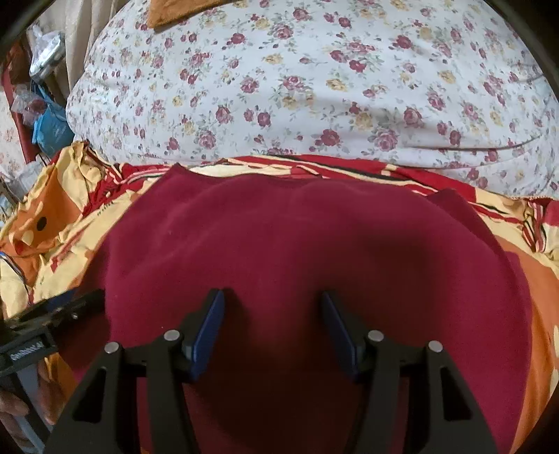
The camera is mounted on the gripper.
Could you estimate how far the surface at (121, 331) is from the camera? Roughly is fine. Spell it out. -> eleven centimetres
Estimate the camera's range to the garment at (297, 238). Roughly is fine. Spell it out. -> thirteen centimetres
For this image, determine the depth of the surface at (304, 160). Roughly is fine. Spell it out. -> twenty-six centimetres
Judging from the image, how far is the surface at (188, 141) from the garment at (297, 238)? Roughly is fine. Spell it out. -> twenty-nine centimetres
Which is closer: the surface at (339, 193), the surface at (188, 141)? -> the surface at (339, 193)
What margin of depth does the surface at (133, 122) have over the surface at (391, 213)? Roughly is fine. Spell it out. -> twenty centimetres
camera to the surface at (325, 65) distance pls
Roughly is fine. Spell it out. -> twenty-one centimetres
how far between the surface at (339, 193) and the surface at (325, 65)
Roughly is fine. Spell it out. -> twenty-one centimetres
